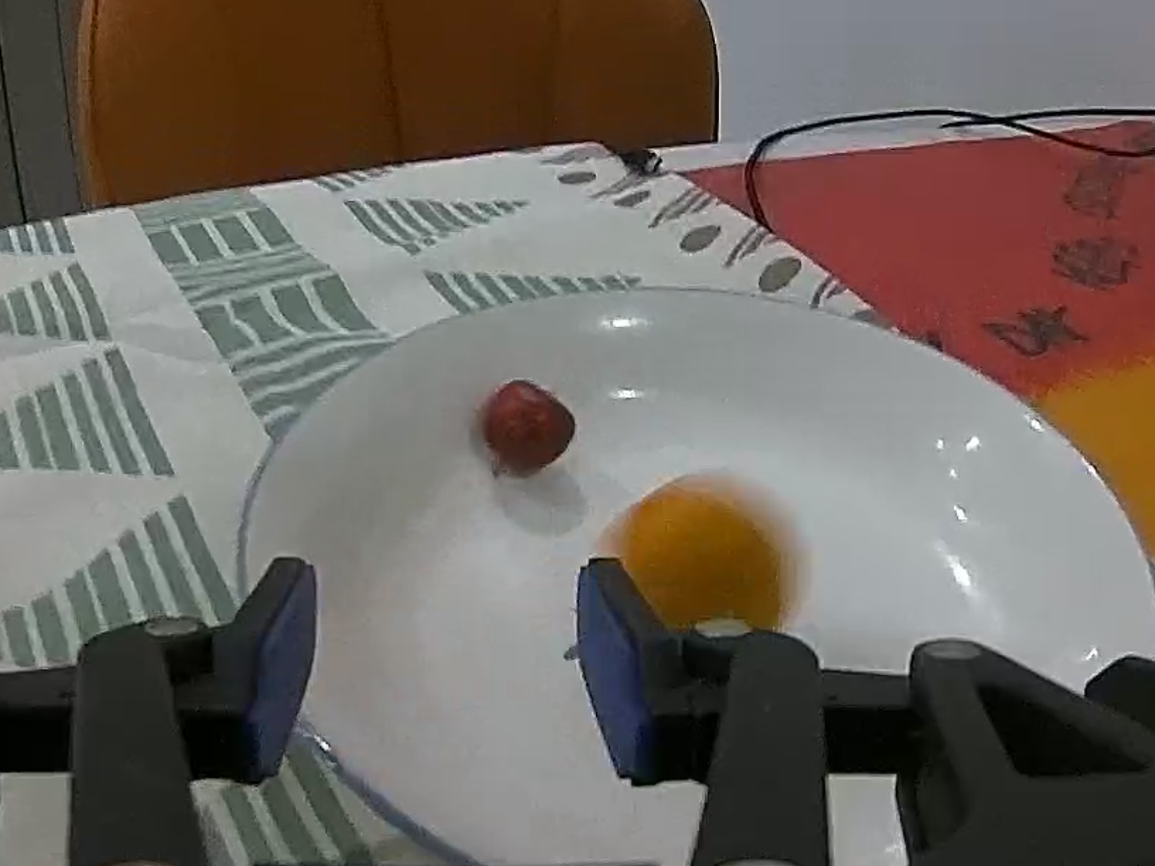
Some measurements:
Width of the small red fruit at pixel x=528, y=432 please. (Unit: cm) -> about 2.4 centimetres
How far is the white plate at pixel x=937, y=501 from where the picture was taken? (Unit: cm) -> about 25.3 centimetres
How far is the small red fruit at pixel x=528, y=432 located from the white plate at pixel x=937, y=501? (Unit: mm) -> about 111 millimetres
